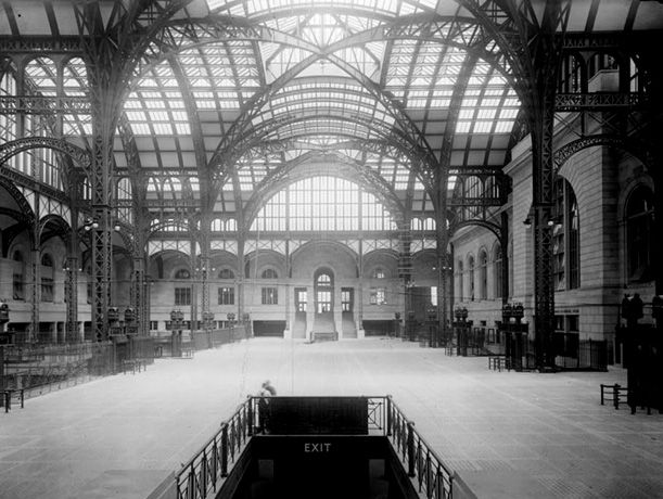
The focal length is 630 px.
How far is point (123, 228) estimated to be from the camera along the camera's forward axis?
46188 mm

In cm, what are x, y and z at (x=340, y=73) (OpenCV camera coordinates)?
(58, -1181, 4238)

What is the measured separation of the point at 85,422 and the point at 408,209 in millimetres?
43737

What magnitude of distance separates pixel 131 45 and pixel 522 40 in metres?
15.0

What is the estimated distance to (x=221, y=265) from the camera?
6309 cm

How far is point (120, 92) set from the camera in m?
24.5

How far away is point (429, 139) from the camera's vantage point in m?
45.5

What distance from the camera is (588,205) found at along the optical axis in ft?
95.2

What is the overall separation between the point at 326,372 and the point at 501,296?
2382 cm

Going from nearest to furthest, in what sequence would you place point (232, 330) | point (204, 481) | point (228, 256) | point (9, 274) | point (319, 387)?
point (204, 481)
point (319, 387)
point (9, 274)
point (232, 330)
point (228, 256)

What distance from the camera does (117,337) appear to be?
989 inches

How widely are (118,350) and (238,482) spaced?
599 inches

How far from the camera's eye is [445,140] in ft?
136

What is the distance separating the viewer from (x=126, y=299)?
209 ft

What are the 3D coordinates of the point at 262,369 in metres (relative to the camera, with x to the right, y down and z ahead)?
(-3.04, 5.24, 27.67)

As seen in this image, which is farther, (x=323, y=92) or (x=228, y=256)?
(x=228, y=256)

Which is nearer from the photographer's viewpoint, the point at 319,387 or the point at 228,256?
the point at 319,387

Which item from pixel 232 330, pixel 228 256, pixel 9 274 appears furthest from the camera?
pixel 228 256

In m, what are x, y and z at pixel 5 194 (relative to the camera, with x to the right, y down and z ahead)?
(-19.85, -3.34, 38.59)

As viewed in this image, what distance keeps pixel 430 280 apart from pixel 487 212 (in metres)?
16.6

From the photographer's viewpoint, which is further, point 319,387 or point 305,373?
point 305,373

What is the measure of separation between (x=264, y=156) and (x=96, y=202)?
25189 millimetres

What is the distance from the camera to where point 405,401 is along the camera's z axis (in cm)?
1773
